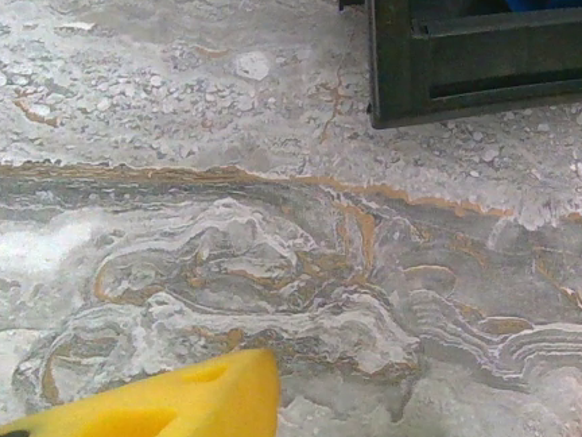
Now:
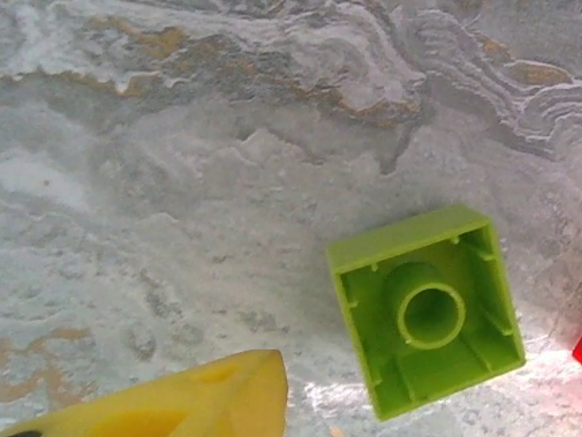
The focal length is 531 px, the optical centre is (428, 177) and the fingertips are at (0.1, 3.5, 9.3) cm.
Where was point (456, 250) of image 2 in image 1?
out of view
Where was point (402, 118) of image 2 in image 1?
[404, 374]
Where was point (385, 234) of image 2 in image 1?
out of view
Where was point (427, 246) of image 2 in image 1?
out of view
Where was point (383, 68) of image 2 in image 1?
[387, 337]
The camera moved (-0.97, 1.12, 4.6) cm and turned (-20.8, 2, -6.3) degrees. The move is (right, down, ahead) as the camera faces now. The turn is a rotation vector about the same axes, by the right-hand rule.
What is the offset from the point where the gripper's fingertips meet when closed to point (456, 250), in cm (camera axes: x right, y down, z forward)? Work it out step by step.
Same point in image 1: out of view, so can't triangulate
Depth ≈ 11.3 cm
Right of the camera = (x - centre x) * depth / focal length = (456 - 428) * 11.3 / 531 = 0.6 cm
Down from the camera = (y - centre y) * depth / focal length = (250 - 177) * 11.3 / 531 = 1.6 cm
Offset = (right, down, depth) - fingertips = (0.6, 1.6, 11.3) - (0.1, 3.5, 9.3) = (0.5, -1.9, 2.0) cm
If I closed now, would that point be between the fingertips? no
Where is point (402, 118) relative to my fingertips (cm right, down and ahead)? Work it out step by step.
Same point in image 1: (404, 374)
Lens distortion: small
Without the rotation = (404, 374) rotated by (20.8, -2, 6.3) degrees = (377, 169)
Shift in y = 169 - 118 = 51 px
Pixels from centre = 169 - 177 = -8 px
Depth = (focal length * move down - pixels from centre * move ahead) / shift = (531 * 1.12 - (-8) * 4.6) / 51 = (594.72 - (-36.8)) / 51 = 631.52 / 51 = 12.4 cm
Right of the camera = (x - centre x) * depth / focal length = (402 - 428) * 12.4 / 531 = -0.6 cm
Down from the camera = (y - centre y) * depth / focal length = (118 - 177) * 12.4 / 531 = -1.4 cm
Offset = (right, down, depth) - fingertips = (-0.6, -1.4, 12.4) - (0.1, 3.5, 9.3) = (-0.7, -4.9, 3.1) cm
If I closed now, would that point be between the fingertips? no
